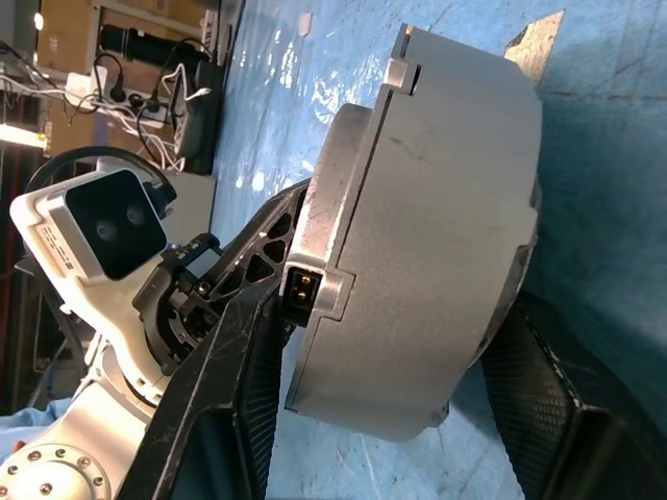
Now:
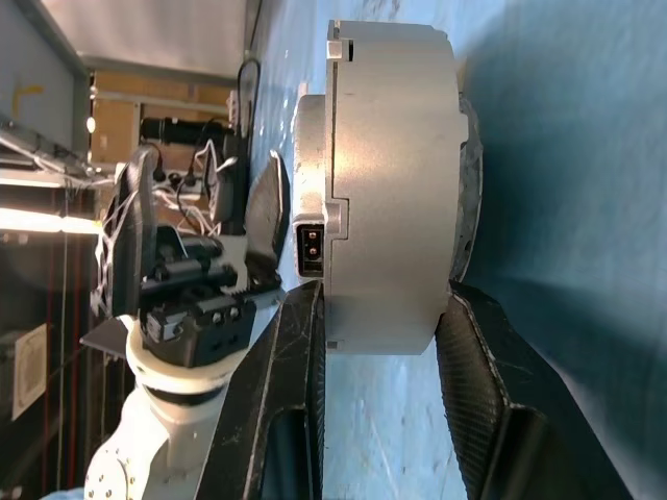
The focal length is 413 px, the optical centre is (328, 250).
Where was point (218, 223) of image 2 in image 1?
[181, 158]
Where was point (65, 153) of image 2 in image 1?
[5, 50]
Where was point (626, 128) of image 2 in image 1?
out of view
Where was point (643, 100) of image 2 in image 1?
out of view
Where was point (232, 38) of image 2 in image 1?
out of view
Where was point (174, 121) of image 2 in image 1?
[140, 34]
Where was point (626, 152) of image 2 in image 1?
out of view
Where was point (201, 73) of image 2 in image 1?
out of view
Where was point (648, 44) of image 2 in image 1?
out of view
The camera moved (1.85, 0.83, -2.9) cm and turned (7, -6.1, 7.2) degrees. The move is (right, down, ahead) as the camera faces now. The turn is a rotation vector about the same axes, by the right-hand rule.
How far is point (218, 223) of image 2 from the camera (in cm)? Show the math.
Match in image 1: (181, 158)
Lens distortion: small
Without the rotation = (181, 158) rotated by (-7, 6.1, -7.2) degrees = (224, 227)
Shift in x = 224 - 218 = 6 px, too small to triangulate
Depth ≈ 72.7 cm
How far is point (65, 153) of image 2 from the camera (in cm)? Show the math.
Match in image 1: (5, 50)
Lens distortion: small
Without the rotation = (5, 50) rotated by (-7, 6.1, -7.2) degrees = (65, 155)
Shift in y = 155 - 153 = 2 px, too small to triangulate
Depth ≈ 91.6 cm
